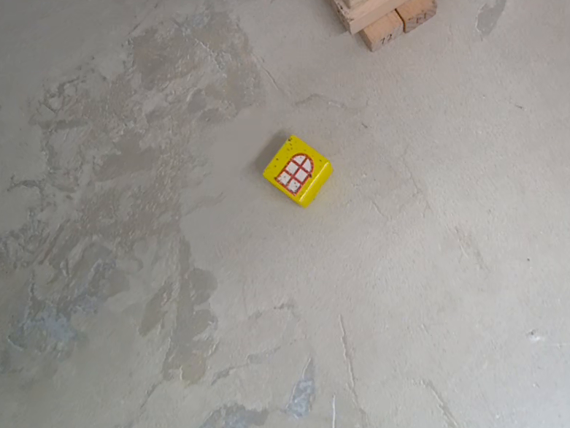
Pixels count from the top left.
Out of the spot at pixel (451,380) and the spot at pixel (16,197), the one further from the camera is the spot at pixel (16,197).
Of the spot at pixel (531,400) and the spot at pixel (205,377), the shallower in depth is the spot at pixel (531,400).
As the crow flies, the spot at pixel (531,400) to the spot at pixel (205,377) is 0.182 m.
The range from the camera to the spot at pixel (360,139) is 0.304 m.
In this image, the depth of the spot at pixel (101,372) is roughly 0.320 m.
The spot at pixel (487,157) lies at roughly 0.284 m from the camera.
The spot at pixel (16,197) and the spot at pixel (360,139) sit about 0.212 m from each other.
